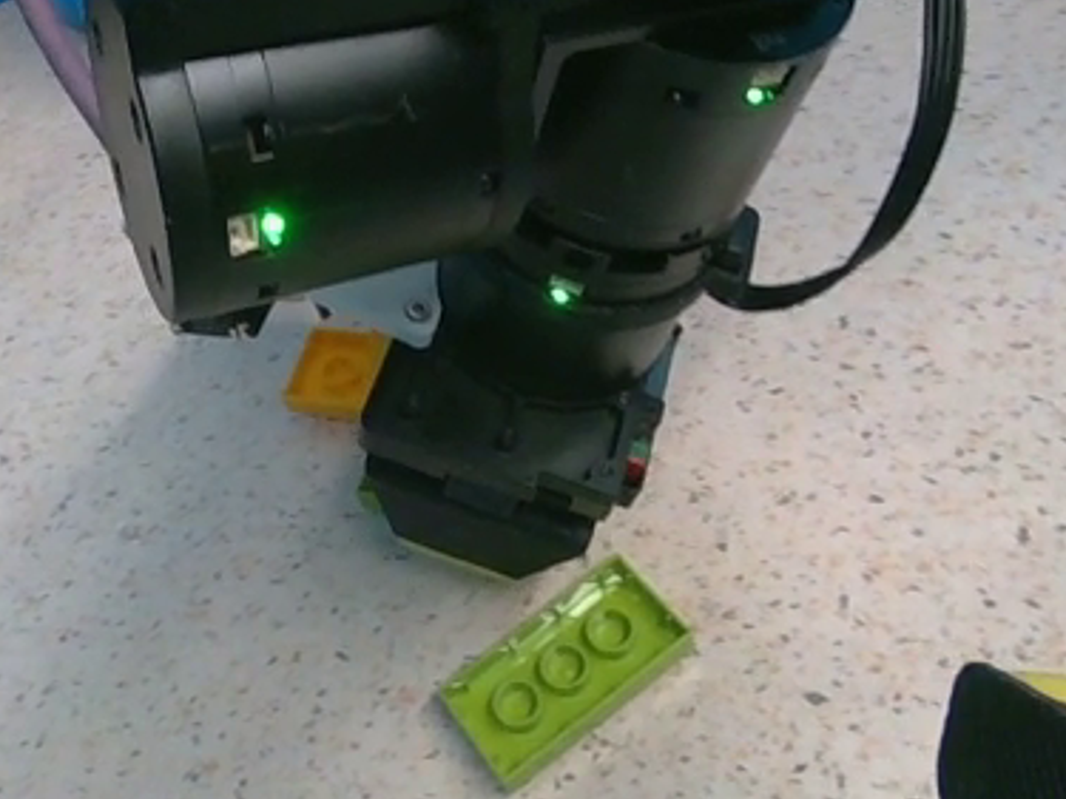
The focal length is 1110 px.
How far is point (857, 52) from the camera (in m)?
0.428
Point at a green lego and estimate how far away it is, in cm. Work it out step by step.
Pixel: (561, 675)
Edges: (472, 743), (656, 595)
Span in pixels = sqrt((656 - 472)**2 + (743 - 595)**2) = 236 px
Physical span ~ 6.4 cm
Depth = focal length * physical span / span in pixels = 1110 * 6.4 / 236 = 30.1 cm
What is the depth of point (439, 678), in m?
0.316
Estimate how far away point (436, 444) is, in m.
0.250
